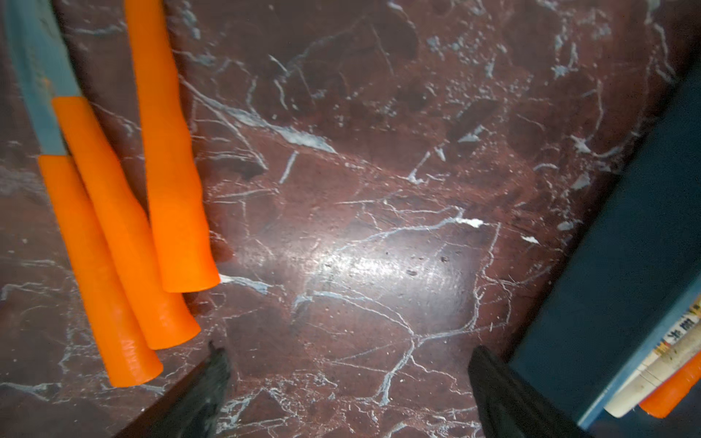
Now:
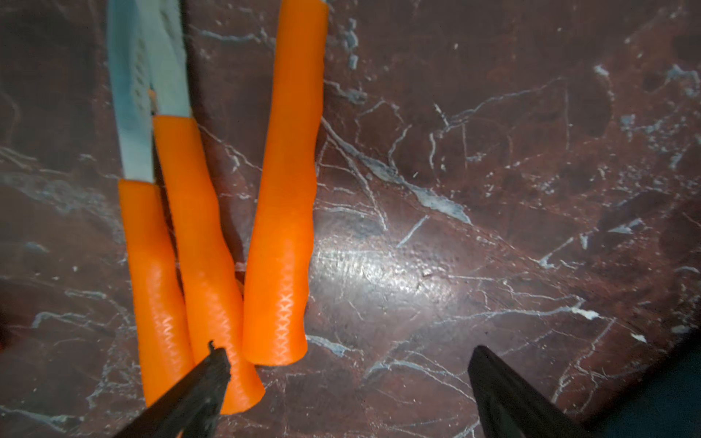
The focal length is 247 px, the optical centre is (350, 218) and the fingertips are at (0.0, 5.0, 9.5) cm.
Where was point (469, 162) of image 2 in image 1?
[315, 99]
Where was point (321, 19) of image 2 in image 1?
[154, 2]
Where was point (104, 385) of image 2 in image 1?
[71, 349]
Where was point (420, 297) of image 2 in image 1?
[316, 225]
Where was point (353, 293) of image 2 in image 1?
[257, 230]
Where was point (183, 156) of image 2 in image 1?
[79, 126]
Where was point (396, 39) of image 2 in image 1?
[223, 10]
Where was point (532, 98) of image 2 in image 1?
[347, 37]
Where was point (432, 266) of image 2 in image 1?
[316, 196]
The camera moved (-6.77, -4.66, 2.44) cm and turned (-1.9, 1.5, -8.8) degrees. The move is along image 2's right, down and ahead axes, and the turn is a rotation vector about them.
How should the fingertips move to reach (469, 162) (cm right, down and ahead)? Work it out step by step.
Match in image 1: (315, 99)
Lens distortion: small
Without the rotation = (315, 99) rotated by (1.9, -1.5, 8.8) degrees = (327, 84)
Shift in x = 327 - 469 = -142 px
Pixels from centre = 327 - 350 = -23 px
Depth = (focal length * move right - pixels from centre * move ahead) / shift = (247 * (-6.77) - (-23) * 2.44) / (-142) = (-1672.19 - (-56.12)) / (-142) = -1616.07 / (-142) = 11.4 cm
Right of the camera ~ 5.5 cm
Down from the camera ~ -2.4 cm
Offset = (right, down, depth) - fingertips = (5.5, -2.4, 11.4) - (0.0, 5.0, 9.5) = (5.5, -7.4, 1.9) cm
Between the fingers? no
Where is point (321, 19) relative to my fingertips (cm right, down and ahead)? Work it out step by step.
Match in image 1: (154, 2)
Lens distortion: small
Without the rotation = (154, 2) rotated by (1.9, -1.5, 8.8) degrees = (175, -47)
Shift in x = 175 - 321 = -146 px
Pixels from centre = 175 - 350 = -175 px
Depth = (focal length * move right - pixels from centre * move ahead) / shift = (247 * (-6.77) - (-175) * 2.44) / (-146) = (-1672.19 - (-427)) / (-146) = -1245.19 / (-146) = 8.5 cm
Right of the camera ~ -1.0 cm
Down from the camera ~ -6.5 cm
Offset = (right, down, depth) - fingertips = (-1.0, -6.5, 8.5) - (0.0, 5.0, 9.5) = (-1.0, -11.5, -1.0) cm
Between the fingers? no
